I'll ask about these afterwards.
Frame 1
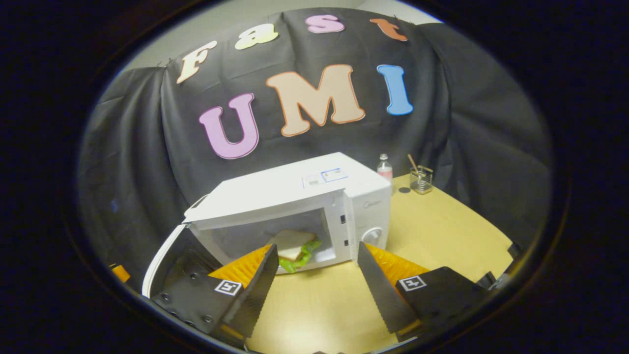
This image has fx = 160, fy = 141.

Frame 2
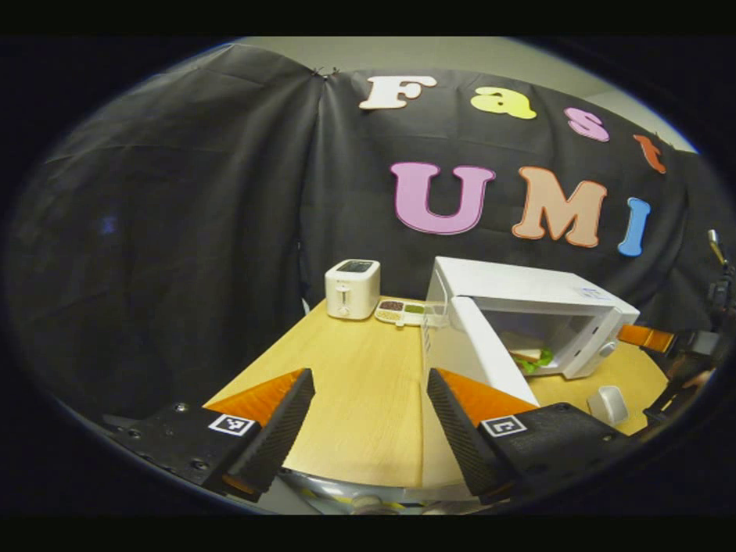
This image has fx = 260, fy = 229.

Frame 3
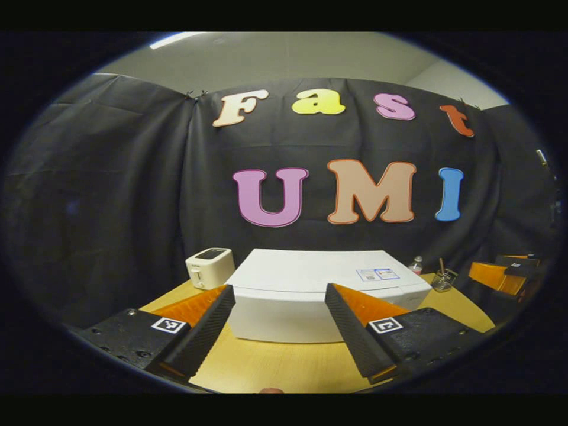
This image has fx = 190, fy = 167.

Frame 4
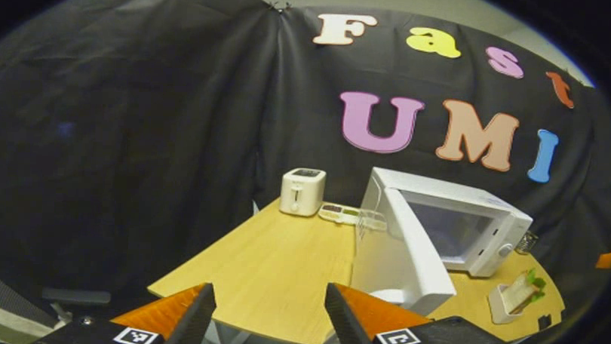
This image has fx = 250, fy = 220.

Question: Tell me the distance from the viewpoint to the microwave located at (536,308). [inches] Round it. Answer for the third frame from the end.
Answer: 14 inches

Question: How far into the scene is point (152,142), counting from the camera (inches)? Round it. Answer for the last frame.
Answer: 23 inches

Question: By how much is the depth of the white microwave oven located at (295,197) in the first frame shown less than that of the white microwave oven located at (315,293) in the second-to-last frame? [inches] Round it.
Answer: 2 inches

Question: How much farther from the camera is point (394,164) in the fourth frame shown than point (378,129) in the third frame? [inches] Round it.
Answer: 10 inches

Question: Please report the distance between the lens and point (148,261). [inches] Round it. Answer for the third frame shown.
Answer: 27 inches

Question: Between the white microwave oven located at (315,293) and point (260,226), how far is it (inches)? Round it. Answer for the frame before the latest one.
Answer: 19 inches

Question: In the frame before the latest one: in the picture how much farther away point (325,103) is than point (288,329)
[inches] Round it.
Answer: 14 inches

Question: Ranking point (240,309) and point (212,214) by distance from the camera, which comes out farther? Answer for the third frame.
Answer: point (212,214)

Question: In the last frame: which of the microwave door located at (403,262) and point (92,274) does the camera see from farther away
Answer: point (92,274)

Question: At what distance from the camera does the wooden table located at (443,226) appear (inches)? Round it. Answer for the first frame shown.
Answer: 14 inches

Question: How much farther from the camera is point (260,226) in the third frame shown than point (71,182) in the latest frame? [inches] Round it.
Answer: 16 inches

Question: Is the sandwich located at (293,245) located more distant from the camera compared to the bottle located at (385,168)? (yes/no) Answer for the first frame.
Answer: no

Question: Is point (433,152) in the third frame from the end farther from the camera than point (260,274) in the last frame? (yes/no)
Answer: yes

